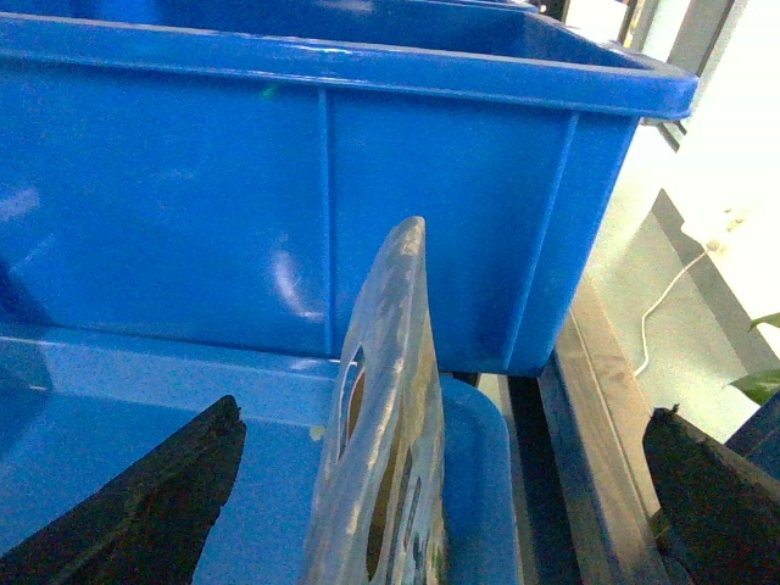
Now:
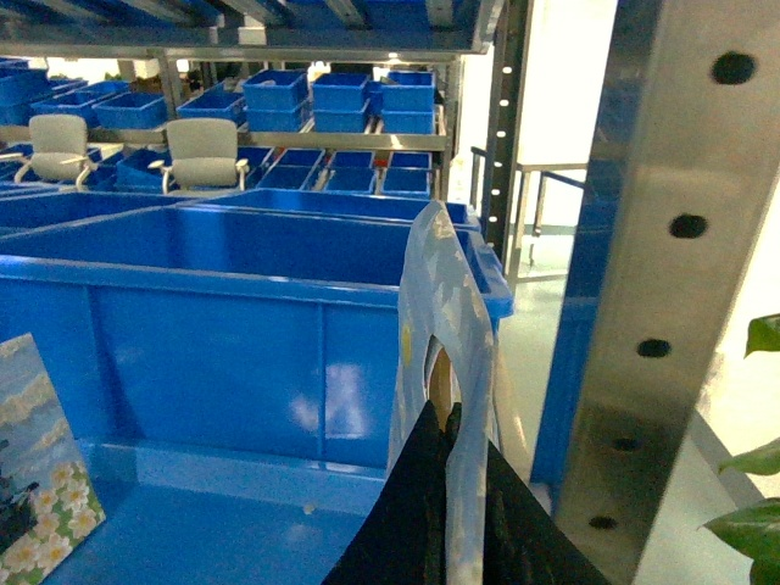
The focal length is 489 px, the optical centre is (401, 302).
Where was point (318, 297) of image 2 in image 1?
[314, 68]
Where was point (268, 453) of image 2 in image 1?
[246, 346]
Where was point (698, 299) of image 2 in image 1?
out of view
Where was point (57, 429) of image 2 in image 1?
out of view
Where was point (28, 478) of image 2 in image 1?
out of view
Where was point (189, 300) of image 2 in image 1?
[59, 78]
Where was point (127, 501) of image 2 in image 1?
[34, 421]
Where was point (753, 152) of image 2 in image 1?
out of view
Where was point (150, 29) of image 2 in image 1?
out of view
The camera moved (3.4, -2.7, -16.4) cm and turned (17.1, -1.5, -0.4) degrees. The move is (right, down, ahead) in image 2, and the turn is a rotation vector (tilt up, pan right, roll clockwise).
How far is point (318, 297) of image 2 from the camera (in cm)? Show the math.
Match in image 1: (314, 68)
Lens distortion: small
Corrected for the turn = (314, 68) rotated by (-17.1, 1.5, 0.4) degrees = (335, 229)
Shift in y = 229 - 297 = -68 px
Pixels from centre = 229 - 302 = -73 px
Depth = (focal length * move down - pixels from centre * move ahead) / shift = (489 * (-2.7) - (-73) * (-16.4)) / (-68) = (-1320.3 - 1197.2) / (-68) = -2517.5 / (-68) = 37.0 cm
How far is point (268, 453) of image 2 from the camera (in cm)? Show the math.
Match in image 1: (246, 346)
Lens distortion: small
Corrected for the turn = (246, 346) rotated by (-17.1, 1.5, 0.4) degrees = (248, 500)
Shift in y = 500 - 453 = 47 px
Pixels from centre = 500 - 302 = 198 px
Depth = (focal length * move down - pixels from centre * move ahead) / shift = (489 * (-2.7) - 198 * (-16.4)) / 47 = (-1320.3 - (-3247.2)) / 47 = 1926.9 / 47 = 41.0 cm
